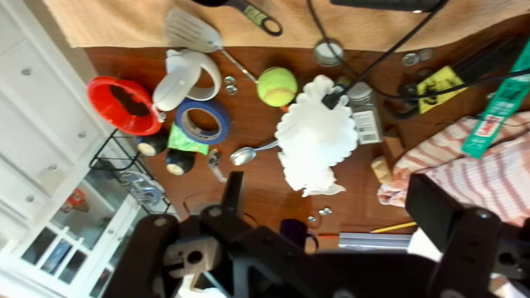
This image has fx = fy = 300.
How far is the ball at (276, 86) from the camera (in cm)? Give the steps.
True span ≈ 6.4 cm
Endpoints: (257, 86), (297, 86)
Span in the image = 297 − 257 = 40 px
Depth = focal length × true span ÷ span in the image = 300 × 6.4 ÷ 40 = 48.0 cm
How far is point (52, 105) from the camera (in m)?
1.51
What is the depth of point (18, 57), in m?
1.41
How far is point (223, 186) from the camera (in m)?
0.85
